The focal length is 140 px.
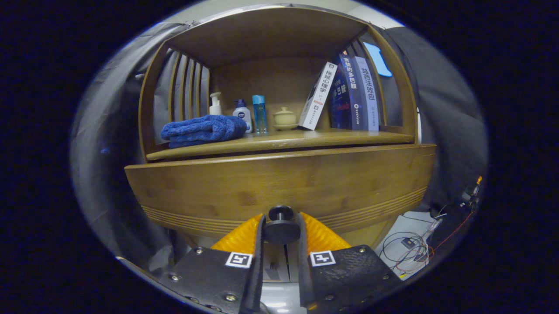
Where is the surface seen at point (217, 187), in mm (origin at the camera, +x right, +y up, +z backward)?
(-79, -34, -155)

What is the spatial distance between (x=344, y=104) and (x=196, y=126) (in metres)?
0.37

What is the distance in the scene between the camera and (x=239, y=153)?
0.641 feet

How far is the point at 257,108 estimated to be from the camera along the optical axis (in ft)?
1.37

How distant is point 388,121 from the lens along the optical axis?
0.26 meters

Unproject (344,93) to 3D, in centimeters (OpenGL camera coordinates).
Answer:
(16.6, 21.5, -32.1)

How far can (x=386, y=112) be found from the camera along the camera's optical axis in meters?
0.26

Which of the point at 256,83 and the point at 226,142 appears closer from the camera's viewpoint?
the point at 226,142

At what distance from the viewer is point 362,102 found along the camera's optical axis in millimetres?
296

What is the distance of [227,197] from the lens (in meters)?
0.16

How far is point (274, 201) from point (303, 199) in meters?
0.03

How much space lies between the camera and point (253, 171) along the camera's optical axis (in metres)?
0.15

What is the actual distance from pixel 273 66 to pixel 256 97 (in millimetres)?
218

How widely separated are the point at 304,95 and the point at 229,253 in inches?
22.41

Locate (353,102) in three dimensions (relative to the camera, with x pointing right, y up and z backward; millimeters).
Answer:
(178, 177, -301)

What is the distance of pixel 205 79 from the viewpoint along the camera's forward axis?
1.401 ft

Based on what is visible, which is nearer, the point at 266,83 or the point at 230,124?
the point at 230,124

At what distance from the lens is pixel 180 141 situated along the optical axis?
0.24m

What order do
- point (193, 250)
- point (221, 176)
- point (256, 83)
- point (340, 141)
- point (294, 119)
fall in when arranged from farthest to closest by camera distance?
point (256, 83)
point (294, 119)
point (340, 141)
point (221, 176)
point (193, 250)

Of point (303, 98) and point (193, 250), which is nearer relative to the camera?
point (193, 250)

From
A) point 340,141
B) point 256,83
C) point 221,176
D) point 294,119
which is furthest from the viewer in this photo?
point 256,83

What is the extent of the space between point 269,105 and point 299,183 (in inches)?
17.62

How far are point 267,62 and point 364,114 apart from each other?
1.479 ft
